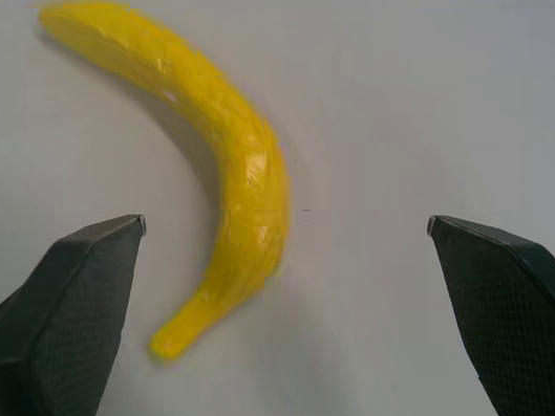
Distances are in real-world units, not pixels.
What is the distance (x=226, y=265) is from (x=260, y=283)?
1.5 centimetres

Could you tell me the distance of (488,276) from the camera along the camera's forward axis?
0.079 metres

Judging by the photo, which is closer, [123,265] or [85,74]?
[123,265]

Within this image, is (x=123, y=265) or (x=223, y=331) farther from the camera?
(x=223, y=331)

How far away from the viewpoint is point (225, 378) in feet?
0.482

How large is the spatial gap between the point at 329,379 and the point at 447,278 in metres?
0.075

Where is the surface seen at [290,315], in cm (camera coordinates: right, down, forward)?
(0.5, 4.1, 16.1)

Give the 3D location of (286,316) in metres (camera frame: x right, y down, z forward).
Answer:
(0.003, 0.042, 0.160)

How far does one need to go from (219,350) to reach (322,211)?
0.070m

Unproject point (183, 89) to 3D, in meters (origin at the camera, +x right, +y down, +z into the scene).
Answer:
(-0.035, -0.044, 0.152)

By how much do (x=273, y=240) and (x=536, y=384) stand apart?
0.303 ft

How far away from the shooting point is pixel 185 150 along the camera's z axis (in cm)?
17.5

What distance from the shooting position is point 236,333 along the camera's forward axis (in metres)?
0.154

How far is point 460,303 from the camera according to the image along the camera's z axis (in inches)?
3.55

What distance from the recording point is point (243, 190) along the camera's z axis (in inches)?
5.71

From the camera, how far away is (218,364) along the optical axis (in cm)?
14.8

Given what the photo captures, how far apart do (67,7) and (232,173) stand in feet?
0.300

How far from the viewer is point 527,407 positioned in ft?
0.225

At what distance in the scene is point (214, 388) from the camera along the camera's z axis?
0.145 meters

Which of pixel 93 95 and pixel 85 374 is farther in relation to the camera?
pixel 93 95
